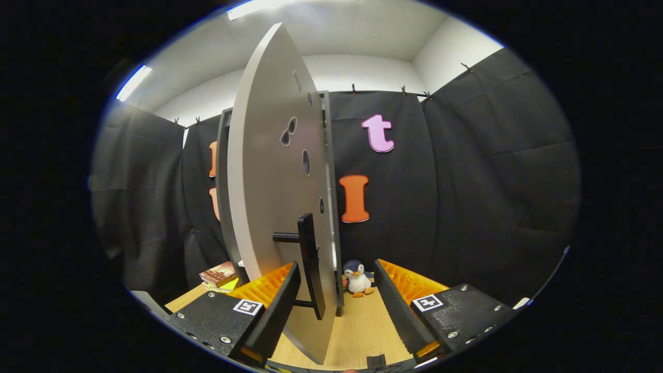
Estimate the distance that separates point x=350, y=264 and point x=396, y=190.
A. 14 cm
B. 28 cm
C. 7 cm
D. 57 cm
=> D
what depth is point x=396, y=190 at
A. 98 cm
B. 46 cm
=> A
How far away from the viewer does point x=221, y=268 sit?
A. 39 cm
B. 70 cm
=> B
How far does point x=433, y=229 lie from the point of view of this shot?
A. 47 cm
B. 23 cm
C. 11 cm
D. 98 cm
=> D
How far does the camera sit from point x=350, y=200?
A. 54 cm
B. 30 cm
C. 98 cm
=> C
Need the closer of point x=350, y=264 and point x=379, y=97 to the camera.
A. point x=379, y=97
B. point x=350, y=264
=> B
